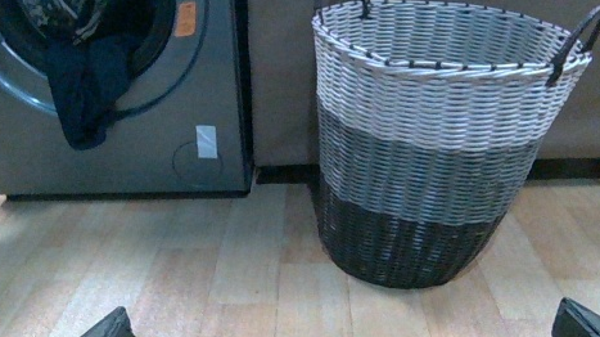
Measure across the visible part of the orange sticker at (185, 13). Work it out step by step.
Actual span ≈ 6.2 cm
Opposite edges: (185, 1), (185, 36)
Span in the image = 36 - 1 = 35 px
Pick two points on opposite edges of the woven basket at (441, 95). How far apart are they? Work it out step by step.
Actual span ≈ 53.0 cm
Opposite edges: (411, 287), (461, 3)
Span in the image = sqrt((461 - 411)^2 + (287 - 3)^2) = 288 px
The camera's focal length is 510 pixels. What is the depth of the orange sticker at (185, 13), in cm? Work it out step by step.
Depth = focal length * actual span / span in the image = 510 * 6.2 / 35 = 90.3 cm
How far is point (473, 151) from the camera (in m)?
0.744
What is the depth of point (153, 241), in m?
1.071
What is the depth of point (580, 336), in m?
0.092
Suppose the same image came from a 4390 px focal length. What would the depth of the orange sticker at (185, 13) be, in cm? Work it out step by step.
Depth = focal length * actual span / span in the image = 4390 * 6.2 / 35 = 777.7 cm
